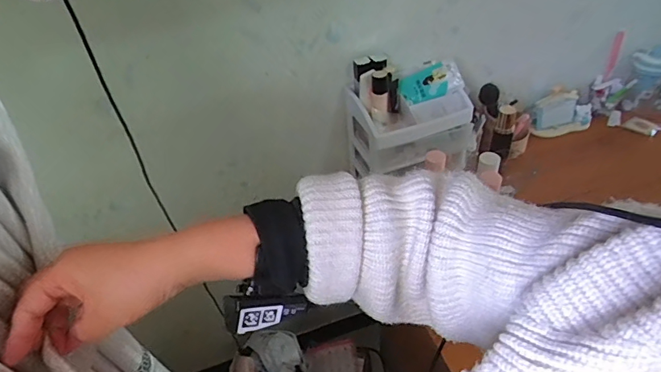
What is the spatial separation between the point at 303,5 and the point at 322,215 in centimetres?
64.9

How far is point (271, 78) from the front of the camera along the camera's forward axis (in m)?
0.971

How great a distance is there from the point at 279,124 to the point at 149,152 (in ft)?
0.999

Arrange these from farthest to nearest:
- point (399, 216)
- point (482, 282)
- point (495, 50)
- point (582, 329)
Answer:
point (495, 50) → point (399, 216) → point (482, 282) → point (582, 329)

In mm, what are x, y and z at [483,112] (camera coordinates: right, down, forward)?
(379, -181, 1108)

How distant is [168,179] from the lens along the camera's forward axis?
1.083 m

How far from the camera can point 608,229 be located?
28.0 cm

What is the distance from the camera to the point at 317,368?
1391mm

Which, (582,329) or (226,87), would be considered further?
(226,87)

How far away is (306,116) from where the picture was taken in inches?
41.19

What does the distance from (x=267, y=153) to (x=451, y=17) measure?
0.533 meters

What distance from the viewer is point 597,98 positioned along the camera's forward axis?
117.4 centimetres

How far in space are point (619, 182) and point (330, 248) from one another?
0.960m

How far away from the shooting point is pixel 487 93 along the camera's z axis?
3.534ft

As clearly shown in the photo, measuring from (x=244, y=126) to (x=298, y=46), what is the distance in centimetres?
21.9

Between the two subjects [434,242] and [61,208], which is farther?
[61,208]

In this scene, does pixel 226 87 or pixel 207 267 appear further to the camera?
pixel 226 87

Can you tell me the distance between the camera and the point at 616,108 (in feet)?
3.866

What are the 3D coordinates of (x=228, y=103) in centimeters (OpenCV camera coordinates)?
(-22.3, -18.0, 98.1)

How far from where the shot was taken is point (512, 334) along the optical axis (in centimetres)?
26.6

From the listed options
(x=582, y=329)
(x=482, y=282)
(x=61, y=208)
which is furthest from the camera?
(x=61, y=208)

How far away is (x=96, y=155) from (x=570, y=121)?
3.801 ft

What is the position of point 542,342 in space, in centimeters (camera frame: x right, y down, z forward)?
(11.9, 8.8, 25.1)
